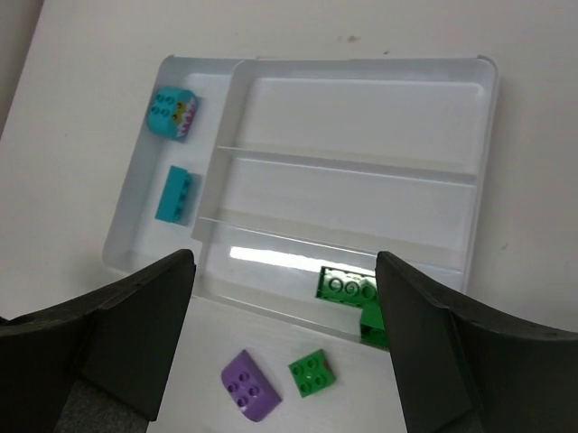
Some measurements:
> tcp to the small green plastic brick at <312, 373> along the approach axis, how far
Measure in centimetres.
1.4 centimetres
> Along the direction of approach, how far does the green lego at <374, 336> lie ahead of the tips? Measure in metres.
0.034 metres
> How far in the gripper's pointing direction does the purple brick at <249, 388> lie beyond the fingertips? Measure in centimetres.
0.7 centimetres
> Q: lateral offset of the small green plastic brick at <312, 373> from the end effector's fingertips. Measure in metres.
Right: 0.019 metres
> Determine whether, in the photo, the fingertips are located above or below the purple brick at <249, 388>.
Above
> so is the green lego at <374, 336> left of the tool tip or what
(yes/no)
No
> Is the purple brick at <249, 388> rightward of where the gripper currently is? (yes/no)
No
